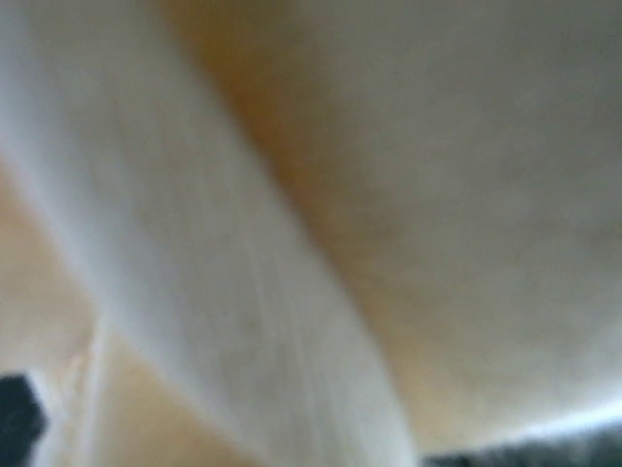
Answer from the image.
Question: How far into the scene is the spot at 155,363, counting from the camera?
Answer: 3.1 cm

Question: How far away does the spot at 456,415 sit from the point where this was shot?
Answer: 3.0 cm

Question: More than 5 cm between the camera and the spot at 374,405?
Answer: nope

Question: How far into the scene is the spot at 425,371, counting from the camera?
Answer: 3.3 cm

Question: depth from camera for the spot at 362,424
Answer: 3.2 cm

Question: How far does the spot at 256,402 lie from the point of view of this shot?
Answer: 3.1 cm

